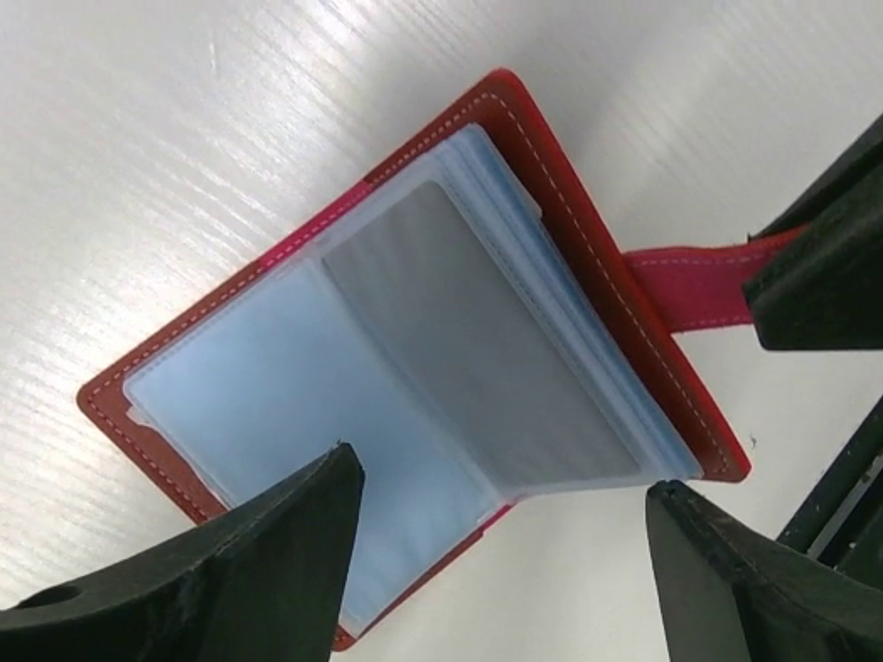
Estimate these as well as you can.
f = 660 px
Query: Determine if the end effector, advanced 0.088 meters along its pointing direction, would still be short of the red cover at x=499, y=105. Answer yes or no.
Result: No
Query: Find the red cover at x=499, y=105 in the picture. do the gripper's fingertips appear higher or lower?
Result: Lower
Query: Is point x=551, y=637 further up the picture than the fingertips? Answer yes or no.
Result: No
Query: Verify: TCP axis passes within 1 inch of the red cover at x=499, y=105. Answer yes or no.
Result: No
